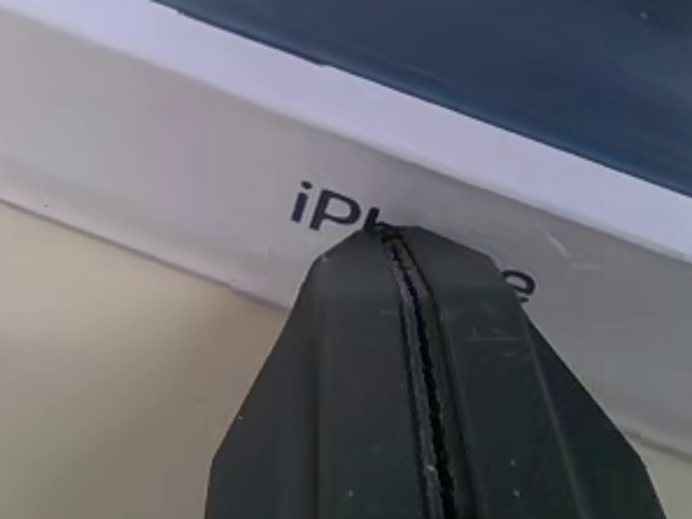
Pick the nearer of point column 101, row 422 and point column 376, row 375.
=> Point column 376, row 375.
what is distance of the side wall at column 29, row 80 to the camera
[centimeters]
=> Approx. 9.9 centimeters.
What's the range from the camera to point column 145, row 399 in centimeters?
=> Approx. 10.8 centimeters.
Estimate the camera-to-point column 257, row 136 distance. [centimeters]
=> Approx. 9.5 centimeters.
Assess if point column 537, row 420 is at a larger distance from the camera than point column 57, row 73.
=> No.
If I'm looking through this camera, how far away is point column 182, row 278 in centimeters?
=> Approx. 12.1 centimeters.
